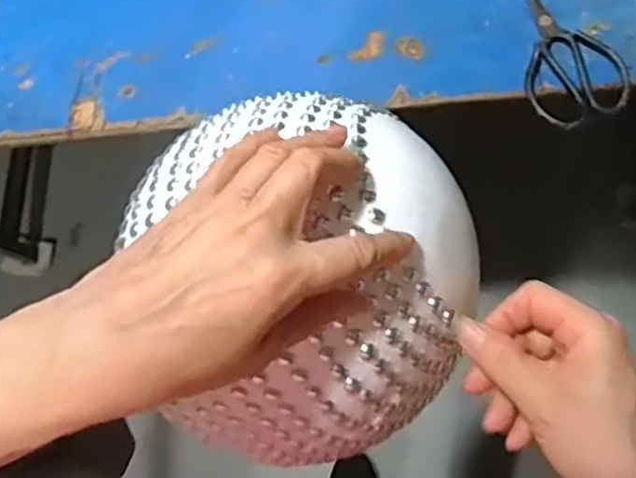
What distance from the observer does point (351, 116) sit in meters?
0.356

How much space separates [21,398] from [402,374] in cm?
15.9

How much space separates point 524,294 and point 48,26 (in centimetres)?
64.7

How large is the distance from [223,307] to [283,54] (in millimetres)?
501

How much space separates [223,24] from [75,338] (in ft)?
1.795

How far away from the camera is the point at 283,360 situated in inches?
12.58

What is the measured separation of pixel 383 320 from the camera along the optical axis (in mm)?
322

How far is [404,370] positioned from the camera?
1.109ft

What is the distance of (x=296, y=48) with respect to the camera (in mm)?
717

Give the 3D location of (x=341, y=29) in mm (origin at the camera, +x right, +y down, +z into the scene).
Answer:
(27, -222, 712)

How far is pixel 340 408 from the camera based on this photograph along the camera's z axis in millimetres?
334

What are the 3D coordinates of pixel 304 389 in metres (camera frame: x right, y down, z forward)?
(-0.003, 0.065, 0.328)

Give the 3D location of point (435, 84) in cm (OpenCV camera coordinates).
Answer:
(12.1, -15.8, 68.0)

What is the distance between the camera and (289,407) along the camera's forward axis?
0.335 meters

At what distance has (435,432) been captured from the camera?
1.299m

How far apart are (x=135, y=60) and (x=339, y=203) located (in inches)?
19.96

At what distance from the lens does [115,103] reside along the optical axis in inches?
29.04
